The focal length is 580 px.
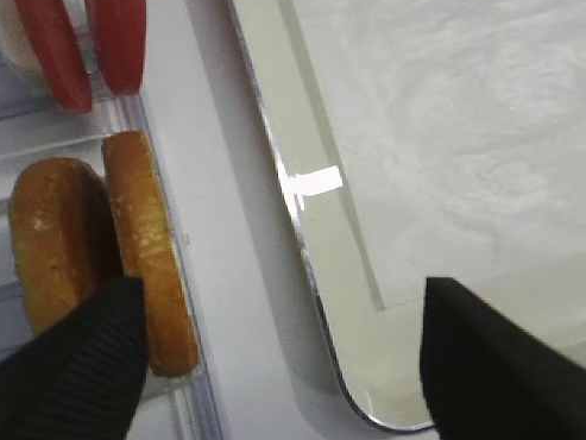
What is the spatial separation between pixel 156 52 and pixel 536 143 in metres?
0.206

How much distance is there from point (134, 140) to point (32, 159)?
111mm

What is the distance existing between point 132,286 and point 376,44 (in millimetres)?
237

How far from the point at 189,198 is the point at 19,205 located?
110mm

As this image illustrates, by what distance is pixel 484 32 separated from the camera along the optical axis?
0.314 m

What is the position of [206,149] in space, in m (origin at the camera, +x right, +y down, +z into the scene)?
(-0.045, -0.037, 0.298)

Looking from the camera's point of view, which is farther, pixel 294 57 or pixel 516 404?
pixel 294 57

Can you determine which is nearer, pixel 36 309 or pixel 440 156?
pixel 36 309

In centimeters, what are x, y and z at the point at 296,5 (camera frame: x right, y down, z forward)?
(0.2, -11.6, 30.9)

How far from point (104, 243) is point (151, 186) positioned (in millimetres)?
32

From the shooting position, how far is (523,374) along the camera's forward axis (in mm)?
82

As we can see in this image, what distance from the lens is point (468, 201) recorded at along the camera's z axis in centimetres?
30.1

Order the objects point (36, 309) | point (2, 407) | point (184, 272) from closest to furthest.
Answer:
point (2, 407) < point (36, 309) < point (184, 272)

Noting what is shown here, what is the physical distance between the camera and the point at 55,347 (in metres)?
0.088

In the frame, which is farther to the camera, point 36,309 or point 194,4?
point 194,4

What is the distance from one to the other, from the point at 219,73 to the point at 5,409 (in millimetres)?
254

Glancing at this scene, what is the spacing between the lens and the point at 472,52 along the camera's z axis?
0.311 m

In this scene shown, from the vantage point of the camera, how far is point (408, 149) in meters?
0.302

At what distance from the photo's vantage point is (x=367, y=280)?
0.958 ft

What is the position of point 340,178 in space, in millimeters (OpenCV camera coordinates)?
(24, -21, 298)

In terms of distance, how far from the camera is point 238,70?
305 mm

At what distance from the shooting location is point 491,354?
8.9cm

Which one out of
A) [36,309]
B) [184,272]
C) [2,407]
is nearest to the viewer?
[2,407]
